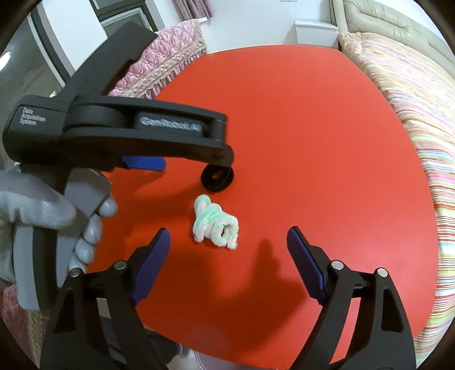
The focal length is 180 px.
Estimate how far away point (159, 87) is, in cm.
43.0
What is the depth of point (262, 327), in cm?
10.5
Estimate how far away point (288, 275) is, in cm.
12.4
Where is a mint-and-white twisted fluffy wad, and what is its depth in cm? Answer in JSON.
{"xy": [215, 223], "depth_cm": 13.8}
